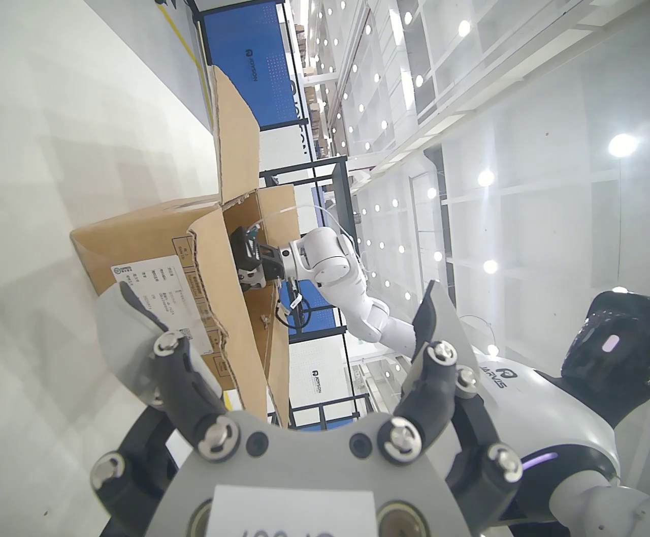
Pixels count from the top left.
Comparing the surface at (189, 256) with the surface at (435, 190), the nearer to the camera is the surface at (189, 256).
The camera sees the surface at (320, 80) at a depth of 245.0 in.
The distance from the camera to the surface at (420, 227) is 222.9 in.
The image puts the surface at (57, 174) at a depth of 8.9 in.
